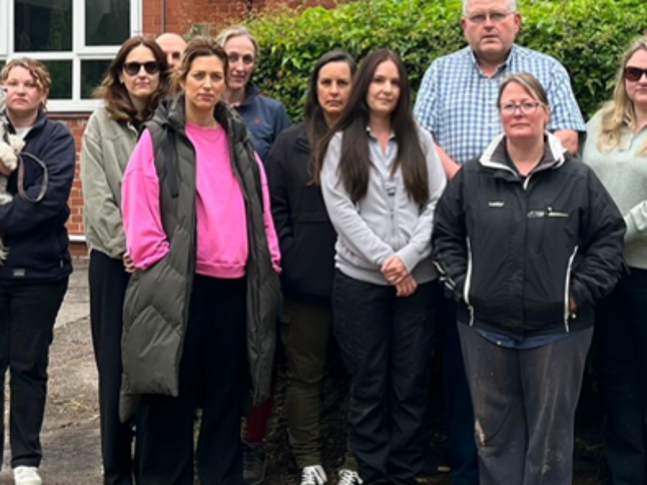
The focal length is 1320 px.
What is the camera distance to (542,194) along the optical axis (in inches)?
200

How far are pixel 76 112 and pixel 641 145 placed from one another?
9581 millimetres

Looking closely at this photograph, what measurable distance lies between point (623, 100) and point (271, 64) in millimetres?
2011

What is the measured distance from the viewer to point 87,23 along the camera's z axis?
14274mm

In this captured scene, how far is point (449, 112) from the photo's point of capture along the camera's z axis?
584 cm

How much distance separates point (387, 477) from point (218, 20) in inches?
336

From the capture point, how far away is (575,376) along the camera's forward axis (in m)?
5.18

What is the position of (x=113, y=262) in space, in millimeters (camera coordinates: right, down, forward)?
(-901, 86, 5764)

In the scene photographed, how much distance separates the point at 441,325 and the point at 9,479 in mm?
2171

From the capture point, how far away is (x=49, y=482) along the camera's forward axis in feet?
20.6

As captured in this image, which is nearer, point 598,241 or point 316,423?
point 598,241

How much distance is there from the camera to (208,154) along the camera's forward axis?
18.2 feet

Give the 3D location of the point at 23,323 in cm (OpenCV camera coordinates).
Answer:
(-132, 36, 595)

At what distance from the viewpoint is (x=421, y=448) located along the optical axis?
578 cm

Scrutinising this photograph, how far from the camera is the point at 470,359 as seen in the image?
5314mm

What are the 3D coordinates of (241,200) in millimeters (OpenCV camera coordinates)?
(-340, -176, 5550)

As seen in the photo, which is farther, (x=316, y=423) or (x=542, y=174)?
(x=316, y=423)

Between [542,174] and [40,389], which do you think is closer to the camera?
[542,174]

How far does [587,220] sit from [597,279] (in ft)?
0.78

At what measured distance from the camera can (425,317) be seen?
18.2 ft

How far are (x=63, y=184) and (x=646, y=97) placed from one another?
2566mm
